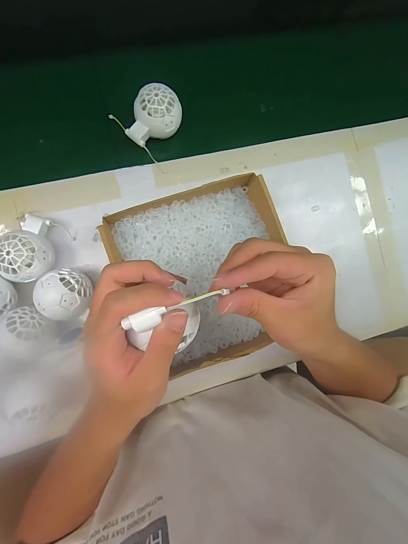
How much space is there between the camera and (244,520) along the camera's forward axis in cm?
18.5

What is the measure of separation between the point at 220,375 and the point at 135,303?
274mm

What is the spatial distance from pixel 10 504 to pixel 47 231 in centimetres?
33.6

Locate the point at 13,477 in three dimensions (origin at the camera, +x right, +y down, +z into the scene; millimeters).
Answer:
(-233, 251, 303)

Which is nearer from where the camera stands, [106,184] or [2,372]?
[2,372]

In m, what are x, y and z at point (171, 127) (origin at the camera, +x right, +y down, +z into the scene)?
(-0.044, -0.197, 0.338)

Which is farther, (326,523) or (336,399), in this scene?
(336,399)

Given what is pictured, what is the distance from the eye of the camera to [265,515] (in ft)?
0.60

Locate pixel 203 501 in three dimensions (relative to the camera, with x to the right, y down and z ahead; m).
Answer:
(0.000, 0.194, 0.209)

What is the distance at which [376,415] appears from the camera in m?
0.24

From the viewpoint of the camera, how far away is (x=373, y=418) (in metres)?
0.24

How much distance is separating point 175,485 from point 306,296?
0.696 feet

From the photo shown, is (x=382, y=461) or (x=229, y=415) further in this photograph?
(x=229, y=415)

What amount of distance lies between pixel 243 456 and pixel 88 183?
369 millimetres

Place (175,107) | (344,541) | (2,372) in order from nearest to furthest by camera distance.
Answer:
(344,541) < (2,372) < (175,107)

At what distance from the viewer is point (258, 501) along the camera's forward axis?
192mm

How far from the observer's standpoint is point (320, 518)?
6.66 inches

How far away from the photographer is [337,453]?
0.21 metres

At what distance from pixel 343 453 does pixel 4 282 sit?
15.44 inches

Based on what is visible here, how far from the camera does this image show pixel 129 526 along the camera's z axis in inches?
8.19

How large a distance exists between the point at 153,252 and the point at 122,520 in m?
0.26

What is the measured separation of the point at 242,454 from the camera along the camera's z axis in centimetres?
23.4

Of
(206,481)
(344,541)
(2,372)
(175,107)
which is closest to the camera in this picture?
(344,541)
